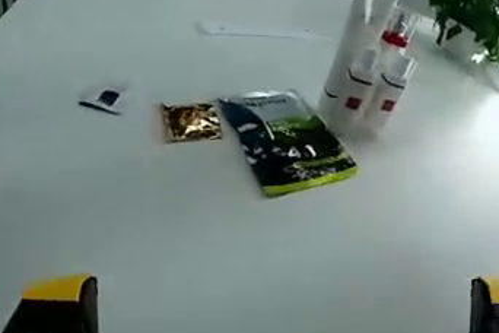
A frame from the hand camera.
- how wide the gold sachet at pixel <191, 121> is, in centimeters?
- 6.2 cm
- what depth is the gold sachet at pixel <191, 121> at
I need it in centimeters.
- 32.6 cm
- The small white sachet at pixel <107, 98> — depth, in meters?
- 0.314 m
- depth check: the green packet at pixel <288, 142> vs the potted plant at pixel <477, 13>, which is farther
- the potted plant
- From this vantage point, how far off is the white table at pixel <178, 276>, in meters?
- 0.197 m
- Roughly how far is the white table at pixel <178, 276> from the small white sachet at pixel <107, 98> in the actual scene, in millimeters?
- 230 mm
